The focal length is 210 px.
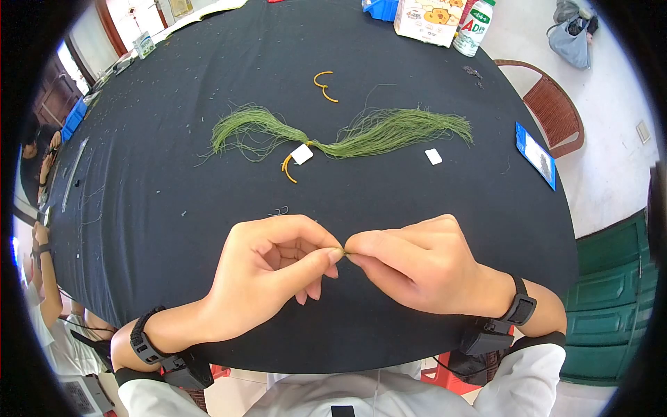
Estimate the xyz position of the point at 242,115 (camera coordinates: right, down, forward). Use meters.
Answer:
(-0.130, -0.132, 0.242)

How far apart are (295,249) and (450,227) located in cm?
11.2

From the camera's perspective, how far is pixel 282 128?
23.4 centimetres

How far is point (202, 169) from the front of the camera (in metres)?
0.215

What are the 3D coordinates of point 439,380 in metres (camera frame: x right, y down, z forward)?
(0.296, 0.491, 0.436)

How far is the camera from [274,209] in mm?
210

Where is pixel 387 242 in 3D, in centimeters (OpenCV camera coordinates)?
(2.8, 1.6, 12.3)

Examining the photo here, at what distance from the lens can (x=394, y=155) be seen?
0.242 m

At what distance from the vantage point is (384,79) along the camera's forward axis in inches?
11.25

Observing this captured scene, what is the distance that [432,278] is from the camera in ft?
0.356

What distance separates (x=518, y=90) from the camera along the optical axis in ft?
2.190

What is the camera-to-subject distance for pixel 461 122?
26.7 centimetres

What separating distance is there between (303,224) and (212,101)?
272 millimetres

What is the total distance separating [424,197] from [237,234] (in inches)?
7.68

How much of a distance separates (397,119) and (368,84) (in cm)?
8.0

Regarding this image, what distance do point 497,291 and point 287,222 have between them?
7.22 inches

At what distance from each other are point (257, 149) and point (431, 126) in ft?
0.755

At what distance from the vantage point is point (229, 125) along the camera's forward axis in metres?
0.235
